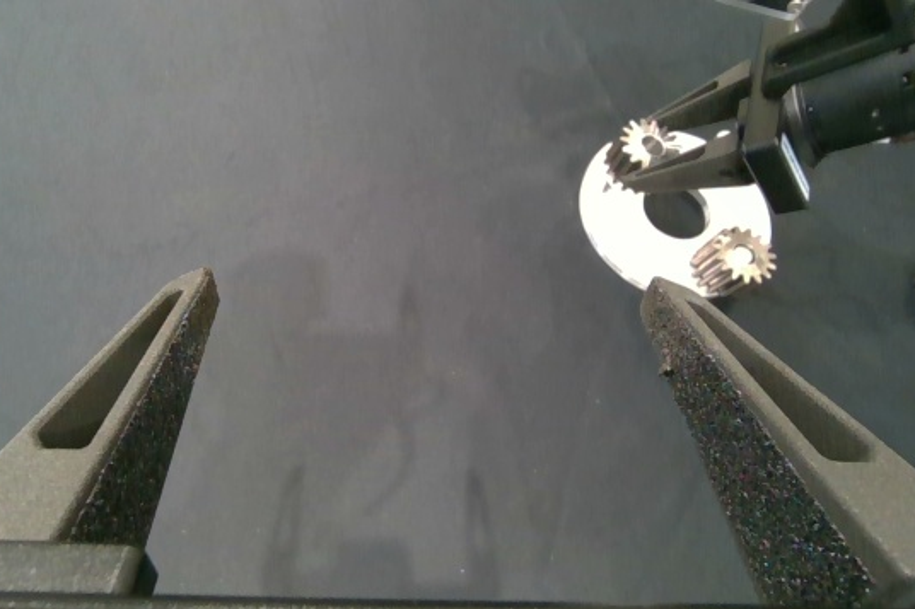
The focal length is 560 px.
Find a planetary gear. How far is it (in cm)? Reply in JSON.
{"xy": [734, 258], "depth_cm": 34.8}
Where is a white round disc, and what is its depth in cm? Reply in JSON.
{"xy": [644, 255], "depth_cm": 37.6}
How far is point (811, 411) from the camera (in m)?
0.088
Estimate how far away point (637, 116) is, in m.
0.422
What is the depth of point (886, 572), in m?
0.065
